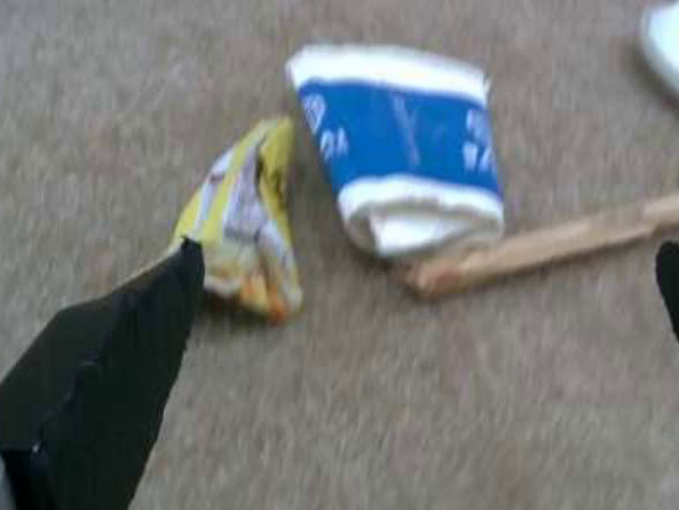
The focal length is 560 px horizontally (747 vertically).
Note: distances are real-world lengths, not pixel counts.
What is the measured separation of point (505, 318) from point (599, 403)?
0.053 m

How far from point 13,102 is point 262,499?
239 mm

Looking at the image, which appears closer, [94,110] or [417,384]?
[417,384]

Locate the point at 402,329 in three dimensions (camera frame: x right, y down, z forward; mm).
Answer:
(31, 27, 265)

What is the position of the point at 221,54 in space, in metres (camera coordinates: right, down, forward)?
(-0.078, -0.101, 0.383)

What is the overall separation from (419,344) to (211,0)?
0.892 ft

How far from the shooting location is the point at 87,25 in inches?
15.35

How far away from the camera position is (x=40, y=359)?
0.277 ft

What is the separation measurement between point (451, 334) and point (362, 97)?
0.116 metres

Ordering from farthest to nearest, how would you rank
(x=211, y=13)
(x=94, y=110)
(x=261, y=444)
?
(x=211, y=13), (x=94, y=110), (x=261, y=444)

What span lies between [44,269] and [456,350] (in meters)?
0.192

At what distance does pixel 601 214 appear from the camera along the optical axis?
29.7cm

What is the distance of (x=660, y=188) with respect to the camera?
340mm

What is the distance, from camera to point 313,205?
303mm

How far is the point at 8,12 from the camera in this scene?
0.393m

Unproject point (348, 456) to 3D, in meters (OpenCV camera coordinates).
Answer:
(0.004, 0.062, 0.228)

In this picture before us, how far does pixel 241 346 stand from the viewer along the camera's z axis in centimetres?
24.8

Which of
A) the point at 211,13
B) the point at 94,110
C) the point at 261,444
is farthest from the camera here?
the point at 211,13

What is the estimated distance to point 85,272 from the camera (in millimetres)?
267

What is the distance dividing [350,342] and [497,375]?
0.070m

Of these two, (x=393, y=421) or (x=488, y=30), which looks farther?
(x=488, y=30)

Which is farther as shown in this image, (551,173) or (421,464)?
(551,173)

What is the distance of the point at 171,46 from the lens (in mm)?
383
